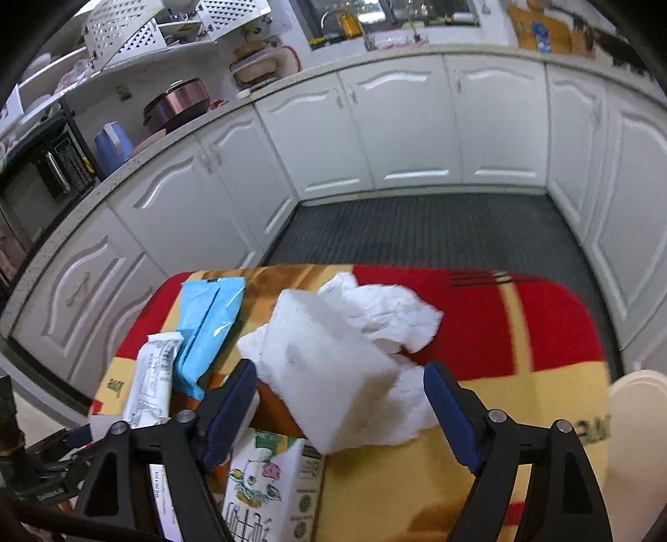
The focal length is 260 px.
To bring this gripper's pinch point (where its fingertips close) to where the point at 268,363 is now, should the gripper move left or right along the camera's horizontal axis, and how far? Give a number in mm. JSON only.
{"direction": "left", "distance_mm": 43}

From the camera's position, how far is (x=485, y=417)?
0.07 m

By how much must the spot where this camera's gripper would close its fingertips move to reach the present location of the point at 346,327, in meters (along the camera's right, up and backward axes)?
(0.004, 0.021, -0.001)

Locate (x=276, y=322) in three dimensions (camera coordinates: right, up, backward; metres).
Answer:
(-0.037, -0.016, -0.155)

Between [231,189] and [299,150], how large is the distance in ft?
1.48

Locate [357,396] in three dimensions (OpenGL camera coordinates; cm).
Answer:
(0.9, -4.3, -10.5)

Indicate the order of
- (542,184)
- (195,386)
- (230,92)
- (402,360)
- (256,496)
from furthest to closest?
(230,92) > (542,184) > (195,386) > (402,360) > (256,496)

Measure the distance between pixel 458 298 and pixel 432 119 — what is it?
3.534ft

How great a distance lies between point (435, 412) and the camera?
0.301 ft

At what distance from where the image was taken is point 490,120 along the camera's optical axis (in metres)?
0.76

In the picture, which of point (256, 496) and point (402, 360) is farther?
point (402, 360)

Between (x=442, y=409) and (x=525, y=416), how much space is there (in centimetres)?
8.3

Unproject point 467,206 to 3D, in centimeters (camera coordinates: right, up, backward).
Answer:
(61.2, 41.9, -103.6)

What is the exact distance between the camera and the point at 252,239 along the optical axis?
1.09 metres

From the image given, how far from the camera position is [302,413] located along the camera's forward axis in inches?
4.90

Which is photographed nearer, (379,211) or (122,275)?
(122,275)

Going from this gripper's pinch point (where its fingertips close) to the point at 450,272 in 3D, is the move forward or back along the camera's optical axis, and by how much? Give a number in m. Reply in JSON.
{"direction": "forward", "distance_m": 0.073}

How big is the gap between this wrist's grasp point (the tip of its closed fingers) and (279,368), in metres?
0.04

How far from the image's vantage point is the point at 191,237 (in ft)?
2.54

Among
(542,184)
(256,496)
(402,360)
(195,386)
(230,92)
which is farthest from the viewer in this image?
(230,92)

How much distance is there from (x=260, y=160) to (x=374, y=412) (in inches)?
49.64

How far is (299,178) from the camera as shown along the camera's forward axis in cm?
131.1

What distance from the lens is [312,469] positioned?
0.12 m

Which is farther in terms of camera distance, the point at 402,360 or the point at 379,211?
the point at 379,211

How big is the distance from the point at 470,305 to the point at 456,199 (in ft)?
3.73

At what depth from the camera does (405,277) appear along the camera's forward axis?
0.21m
